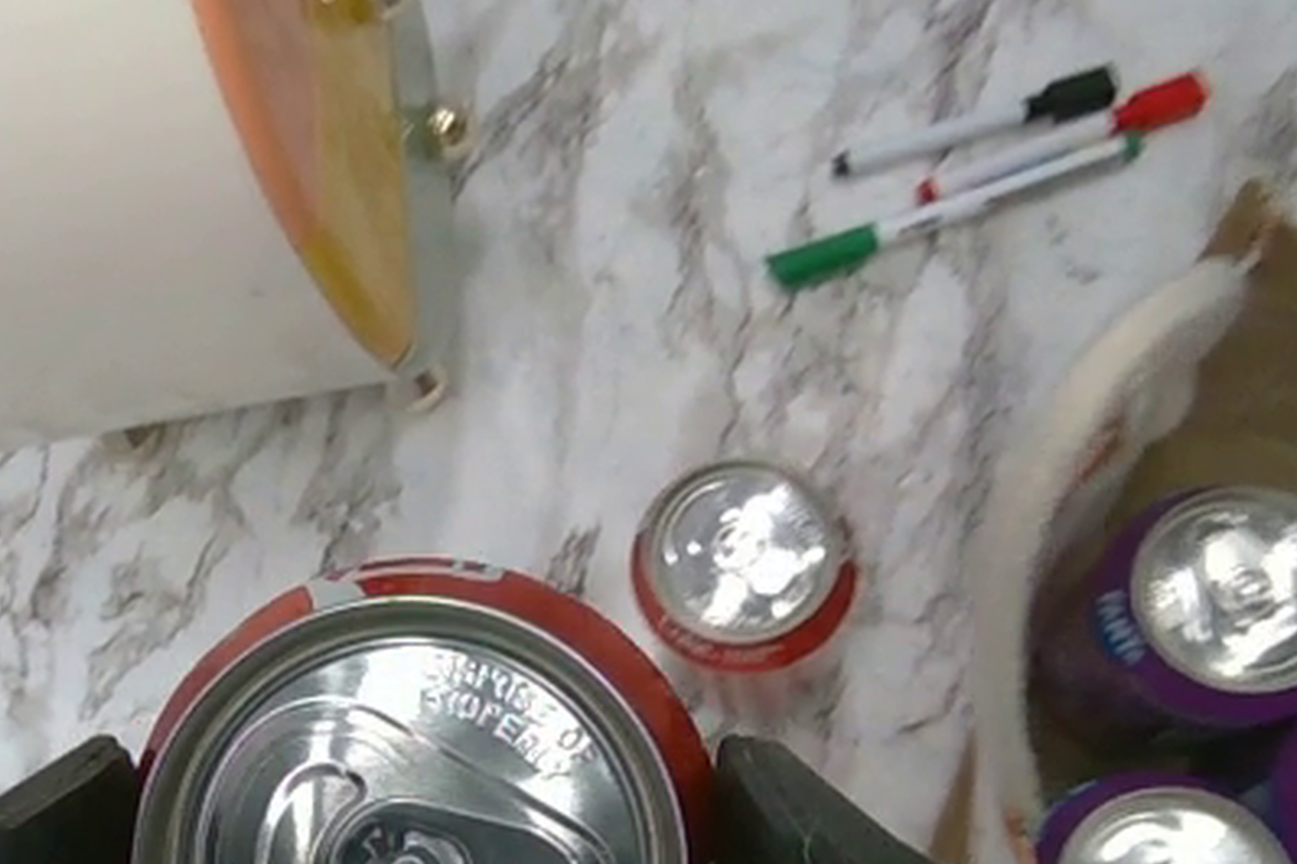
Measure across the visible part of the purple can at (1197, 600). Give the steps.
Physical size ≈ 6.1 cm
Opposite edges: (1175, 498), (1225, 730)
Apparent size = √((1225 - 1175)² + (730 - 498)²) = 237 px
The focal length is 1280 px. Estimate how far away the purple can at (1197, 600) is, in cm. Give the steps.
Depth = focal length · physical size / apparent size = 1280 · 6.1 / 237 = 32.9 cm
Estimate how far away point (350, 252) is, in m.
0.363
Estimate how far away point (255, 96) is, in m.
0.310
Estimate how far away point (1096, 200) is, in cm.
47.1
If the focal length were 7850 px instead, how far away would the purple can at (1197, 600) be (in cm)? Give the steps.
Depth = focal length · physical size / apparent size = 7850 · 6.1 / 237 = 202.0 cm
